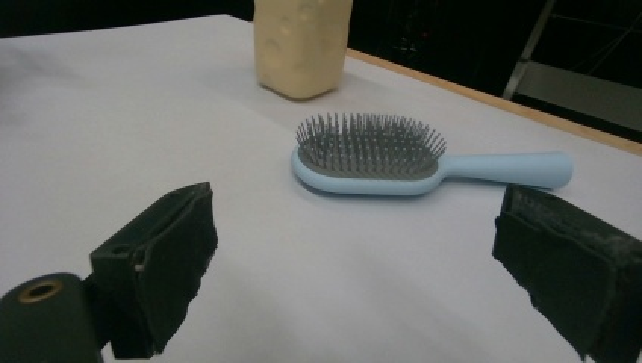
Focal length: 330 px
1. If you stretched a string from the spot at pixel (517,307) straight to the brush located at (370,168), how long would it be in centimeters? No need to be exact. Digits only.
12
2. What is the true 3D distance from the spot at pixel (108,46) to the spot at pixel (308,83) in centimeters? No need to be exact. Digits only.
31
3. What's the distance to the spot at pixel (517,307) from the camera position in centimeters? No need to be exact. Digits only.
18
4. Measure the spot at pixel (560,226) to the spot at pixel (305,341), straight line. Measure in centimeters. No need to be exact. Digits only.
13
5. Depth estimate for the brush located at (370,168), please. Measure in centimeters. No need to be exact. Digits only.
24
